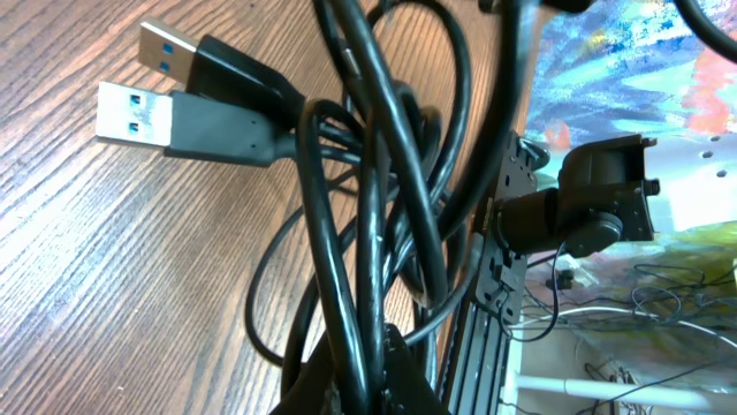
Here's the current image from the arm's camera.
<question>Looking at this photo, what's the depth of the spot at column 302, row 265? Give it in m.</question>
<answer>Roughly 0.294 meters.</answer>
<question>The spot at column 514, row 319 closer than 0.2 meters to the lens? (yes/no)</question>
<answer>No.</answer>
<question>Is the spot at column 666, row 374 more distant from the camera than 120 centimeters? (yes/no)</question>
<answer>Yes.</answer>
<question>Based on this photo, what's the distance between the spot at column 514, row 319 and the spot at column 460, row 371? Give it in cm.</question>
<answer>Roughly 8.6 centimeters.</answer>
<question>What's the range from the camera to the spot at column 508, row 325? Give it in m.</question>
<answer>Roughly 0.383 meters.</answer>
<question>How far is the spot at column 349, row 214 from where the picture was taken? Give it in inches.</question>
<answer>Roughly 13.1 inches.</answer>
